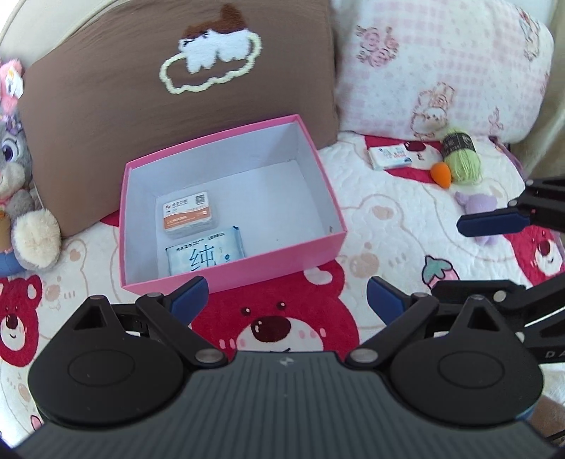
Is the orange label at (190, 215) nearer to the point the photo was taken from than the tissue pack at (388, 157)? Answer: yes
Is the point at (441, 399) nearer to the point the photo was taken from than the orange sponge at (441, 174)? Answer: yes
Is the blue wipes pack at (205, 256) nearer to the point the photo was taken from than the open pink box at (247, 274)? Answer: no
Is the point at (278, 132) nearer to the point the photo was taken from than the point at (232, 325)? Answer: no
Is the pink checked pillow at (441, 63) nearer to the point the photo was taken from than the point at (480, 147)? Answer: yes
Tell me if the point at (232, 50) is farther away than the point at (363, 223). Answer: no
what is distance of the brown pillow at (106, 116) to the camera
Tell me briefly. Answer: It's 32.9 centimeters away.
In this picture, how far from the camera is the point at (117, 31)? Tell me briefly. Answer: It's roughly 27.8 centimeters from the lens.
